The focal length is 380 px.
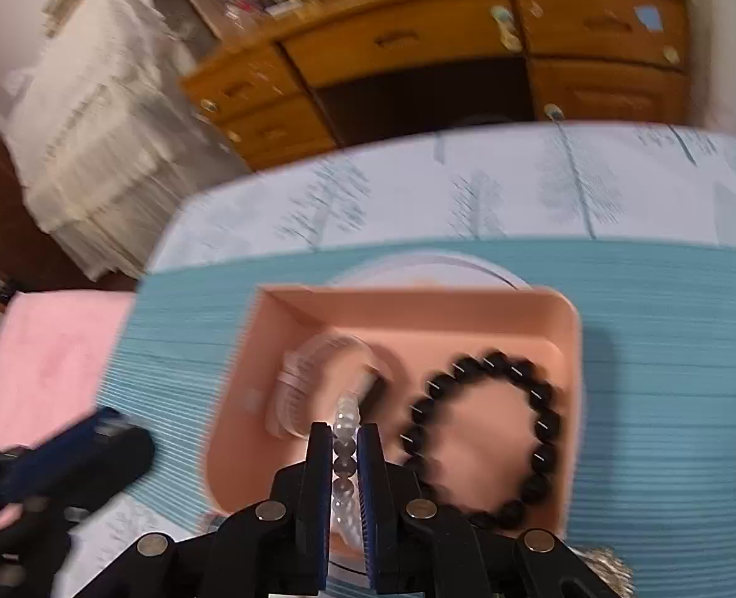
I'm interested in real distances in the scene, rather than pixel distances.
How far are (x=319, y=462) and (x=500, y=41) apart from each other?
2.537ft

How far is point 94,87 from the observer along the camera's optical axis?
2.824 feet

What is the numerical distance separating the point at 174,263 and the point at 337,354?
25.9 cm

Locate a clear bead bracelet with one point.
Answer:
(347, 458)

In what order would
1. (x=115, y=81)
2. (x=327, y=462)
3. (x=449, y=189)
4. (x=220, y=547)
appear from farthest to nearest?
1. (x=115, y=81)
2. (x=449, y=189)
3. (x=327, y=462)
4. (x=220, y=547)

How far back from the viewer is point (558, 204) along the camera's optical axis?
0.779 feet

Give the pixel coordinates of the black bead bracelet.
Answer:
[487,439]

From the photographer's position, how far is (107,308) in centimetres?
67.5

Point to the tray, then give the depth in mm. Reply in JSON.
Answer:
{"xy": [449, 314], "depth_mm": 195}

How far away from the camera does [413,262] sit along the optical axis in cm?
25.5

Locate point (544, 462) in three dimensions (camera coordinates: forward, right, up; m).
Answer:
(0.145, 0.080, -0.070)

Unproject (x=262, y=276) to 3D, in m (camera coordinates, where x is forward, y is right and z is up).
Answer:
(0.308, -0.087, 0.020)

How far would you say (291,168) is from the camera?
0.39m

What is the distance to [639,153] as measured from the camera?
23.5cm

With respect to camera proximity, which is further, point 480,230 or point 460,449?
point 480,230

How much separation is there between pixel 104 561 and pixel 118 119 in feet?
3.74

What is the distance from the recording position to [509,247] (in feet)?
0.77

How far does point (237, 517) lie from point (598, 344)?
7.51 inches

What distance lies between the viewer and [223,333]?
290 millimetres

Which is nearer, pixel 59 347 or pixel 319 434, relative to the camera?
pixel 319 434

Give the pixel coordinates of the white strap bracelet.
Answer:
[319,377]
